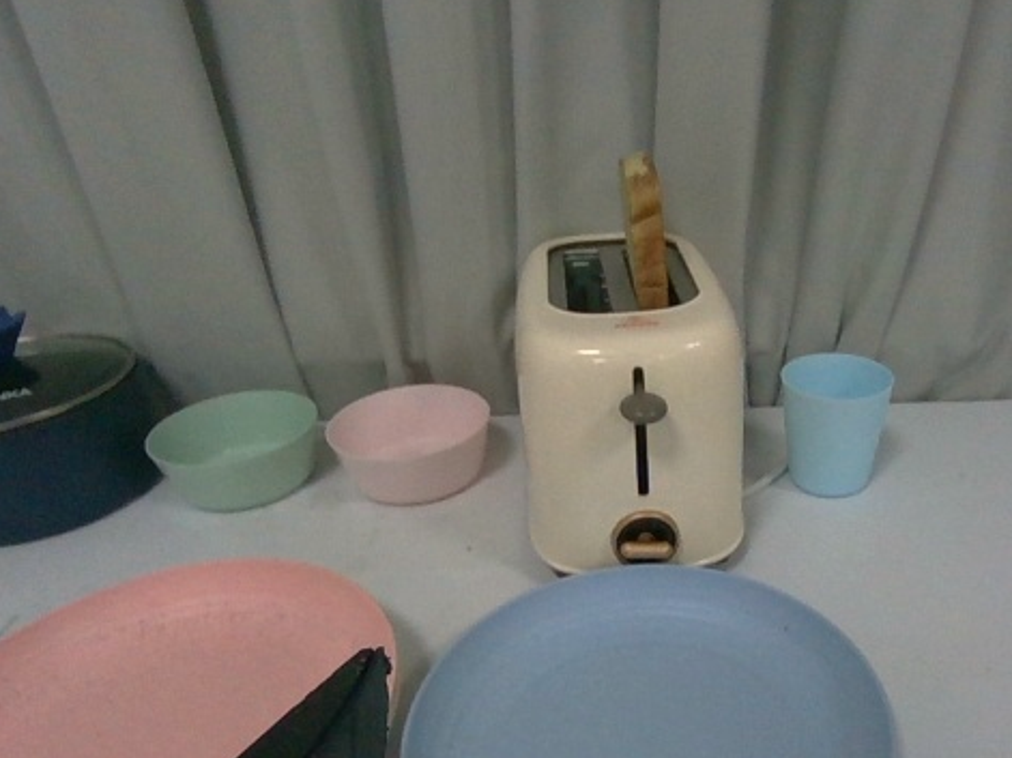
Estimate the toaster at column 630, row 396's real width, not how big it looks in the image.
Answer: 12.4 cm
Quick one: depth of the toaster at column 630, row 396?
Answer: 44.1 cm
